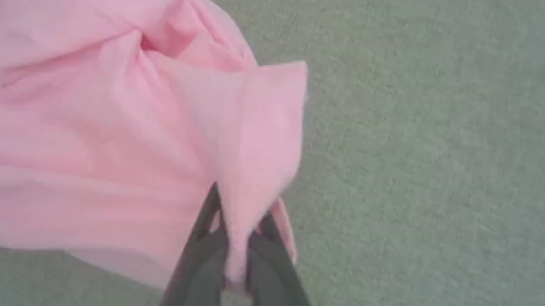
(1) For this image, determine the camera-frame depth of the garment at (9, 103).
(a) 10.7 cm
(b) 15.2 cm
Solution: b
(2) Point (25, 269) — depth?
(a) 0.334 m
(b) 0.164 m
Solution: b
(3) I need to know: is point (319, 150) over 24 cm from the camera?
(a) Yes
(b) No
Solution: b
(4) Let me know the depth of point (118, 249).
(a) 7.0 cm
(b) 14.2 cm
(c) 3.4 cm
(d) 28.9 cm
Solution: b
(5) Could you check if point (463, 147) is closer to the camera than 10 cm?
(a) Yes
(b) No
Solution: b
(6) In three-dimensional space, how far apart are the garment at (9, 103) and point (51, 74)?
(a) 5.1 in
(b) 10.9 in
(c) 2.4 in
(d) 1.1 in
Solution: d
